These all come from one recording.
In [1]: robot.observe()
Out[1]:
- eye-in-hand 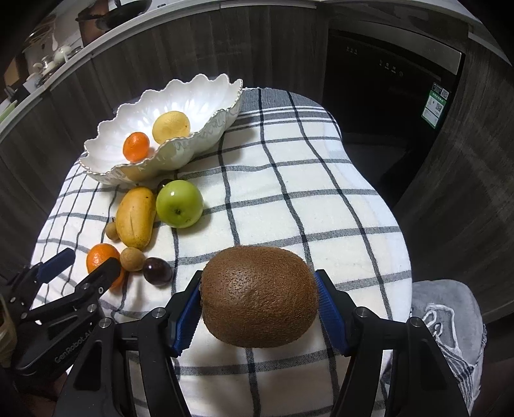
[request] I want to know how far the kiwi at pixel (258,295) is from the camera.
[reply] It's about 0.078 metres away.
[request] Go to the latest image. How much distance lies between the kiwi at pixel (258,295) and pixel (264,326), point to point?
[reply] Just about 0.014 metres.
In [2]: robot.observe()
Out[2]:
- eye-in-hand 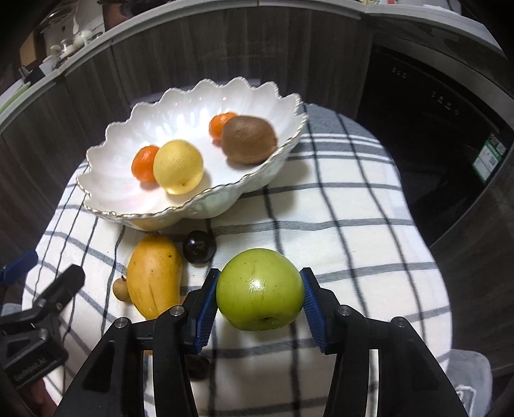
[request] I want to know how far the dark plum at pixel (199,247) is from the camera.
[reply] It's about 0.156 metres away.
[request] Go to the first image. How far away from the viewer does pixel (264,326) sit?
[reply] Estimated at 0.075 metres.
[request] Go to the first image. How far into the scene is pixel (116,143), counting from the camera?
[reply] Maybe 0.277 metres.
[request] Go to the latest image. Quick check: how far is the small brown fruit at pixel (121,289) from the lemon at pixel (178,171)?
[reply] It's about 0.121 metres.
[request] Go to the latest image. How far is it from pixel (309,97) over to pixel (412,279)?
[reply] About 0.752 metres.
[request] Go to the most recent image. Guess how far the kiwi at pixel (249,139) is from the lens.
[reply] Around 0.191 metres.
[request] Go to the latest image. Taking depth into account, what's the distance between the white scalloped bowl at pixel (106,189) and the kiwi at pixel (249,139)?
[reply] It comes to 0.181 metres.
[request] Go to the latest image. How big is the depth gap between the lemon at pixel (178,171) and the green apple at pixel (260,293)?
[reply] The lemon at pixel (178,171) is 0.087 metres farther back.
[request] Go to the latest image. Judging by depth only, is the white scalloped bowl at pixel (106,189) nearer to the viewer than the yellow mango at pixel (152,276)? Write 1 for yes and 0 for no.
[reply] 0
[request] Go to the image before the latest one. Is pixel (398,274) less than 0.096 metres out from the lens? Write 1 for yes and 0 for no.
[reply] 0
